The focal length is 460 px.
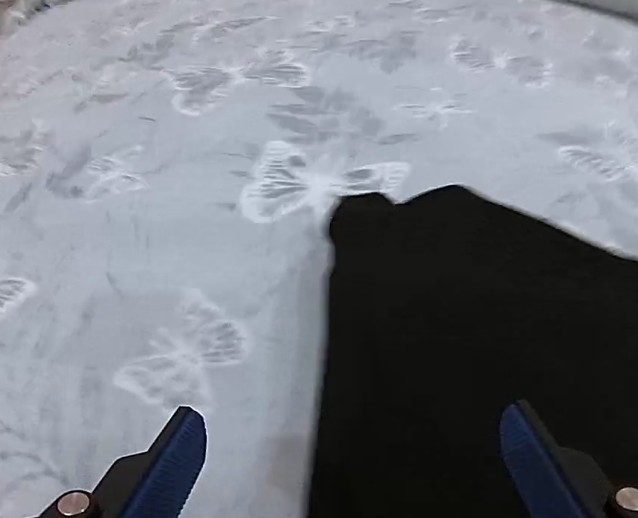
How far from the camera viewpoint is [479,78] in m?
0.44

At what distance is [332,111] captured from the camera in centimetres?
39.6

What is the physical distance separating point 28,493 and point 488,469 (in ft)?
0.77

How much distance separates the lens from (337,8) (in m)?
0.60

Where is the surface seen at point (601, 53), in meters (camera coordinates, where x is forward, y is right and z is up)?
(0.532, 0.407, 0.312)

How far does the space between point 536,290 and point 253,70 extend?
369 millimetres

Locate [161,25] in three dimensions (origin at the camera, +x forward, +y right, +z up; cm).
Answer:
(60.1, -24.1, 35.3)

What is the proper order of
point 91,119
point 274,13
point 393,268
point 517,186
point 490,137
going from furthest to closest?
point 274,13, point 91,119, point 490,137, point 517,186, point 393,268

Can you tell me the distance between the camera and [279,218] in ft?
1.01

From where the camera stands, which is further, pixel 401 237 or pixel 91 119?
pixel 91 119

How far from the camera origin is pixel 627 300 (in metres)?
0.23

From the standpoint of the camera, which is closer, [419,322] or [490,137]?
[419,322]

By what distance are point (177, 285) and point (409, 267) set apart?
0.460 feet

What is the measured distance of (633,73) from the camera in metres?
0.49

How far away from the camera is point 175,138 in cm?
38.2

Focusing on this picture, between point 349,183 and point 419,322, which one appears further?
point 349,183

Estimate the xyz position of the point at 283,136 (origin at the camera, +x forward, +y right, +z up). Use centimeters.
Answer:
(37.4, -3.0, 10.2)

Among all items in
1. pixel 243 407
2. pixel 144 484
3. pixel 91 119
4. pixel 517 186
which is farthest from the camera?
pixel 91 119

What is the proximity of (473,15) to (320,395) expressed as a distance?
0.62m

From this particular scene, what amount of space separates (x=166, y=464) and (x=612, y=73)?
64.8 centimetres

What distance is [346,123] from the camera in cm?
38.2

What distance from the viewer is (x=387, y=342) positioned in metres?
0.23

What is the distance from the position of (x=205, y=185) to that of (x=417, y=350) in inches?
7.98
